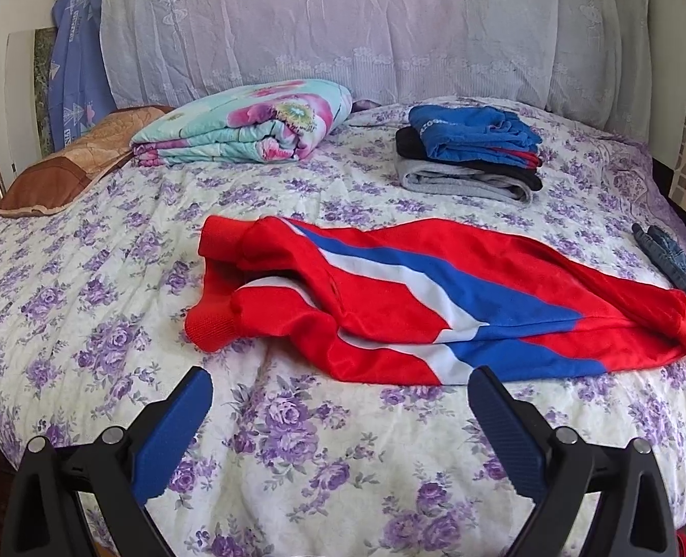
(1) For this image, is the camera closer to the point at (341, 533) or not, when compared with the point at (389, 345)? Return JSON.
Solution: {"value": true}
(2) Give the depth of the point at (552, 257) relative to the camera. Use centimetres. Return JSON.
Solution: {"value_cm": 31.9}
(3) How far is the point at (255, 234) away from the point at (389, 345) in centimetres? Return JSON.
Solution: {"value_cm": 12.5}
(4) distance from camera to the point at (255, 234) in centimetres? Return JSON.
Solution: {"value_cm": 20.3}
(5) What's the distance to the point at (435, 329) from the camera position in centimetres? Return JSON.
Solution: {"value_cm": 23.7}
